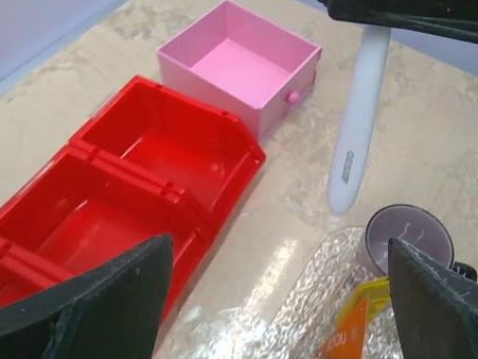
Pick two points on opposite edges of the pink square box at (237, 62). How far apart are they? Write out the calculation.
Physical size ≈ 18.7 cm
Edges: (183, 31), (300, 99)
Apparent size = √((300 − 183)² + (99 − 31)²) = 135 px
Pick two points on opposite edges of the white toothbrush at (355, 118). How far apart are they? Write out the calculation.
Physical size ≈ 1.2 cm
Edges: (343, 116), (373, 123)
Apparent size = √((373 − 343)² + (123 − 116)²) = 31 px
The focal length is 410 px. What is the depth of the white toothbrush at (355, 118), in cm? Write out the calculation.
Distance = focal length × physical size ÷ apparent size = 410 × 1.2 ÷ 31 = 15.9 cm
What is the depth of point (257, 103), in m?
0.593
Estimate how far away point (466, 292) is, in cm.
9.4
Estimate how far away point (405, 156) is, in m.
0.579
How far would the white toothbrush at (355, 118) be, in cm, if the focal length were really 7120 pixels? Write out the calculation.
Distance = focal length × physical size ÷ apparent size = 7120 × 1.2 ÷ 31 = 275.6 cm
